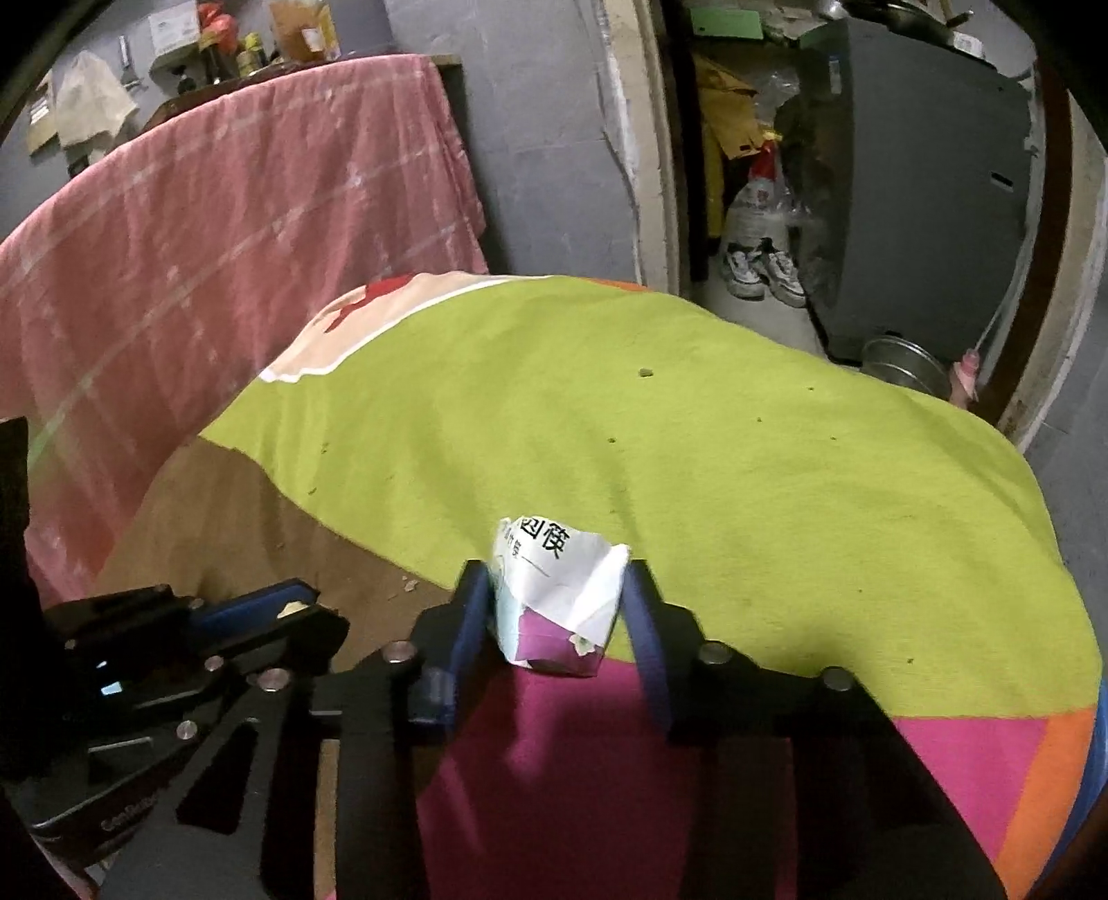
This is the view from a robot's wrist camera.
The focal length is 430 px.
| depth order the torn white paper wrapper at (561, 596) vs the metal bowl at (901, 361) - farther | the metal bowl |
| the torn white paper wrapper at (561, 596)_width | 3.3 cm |
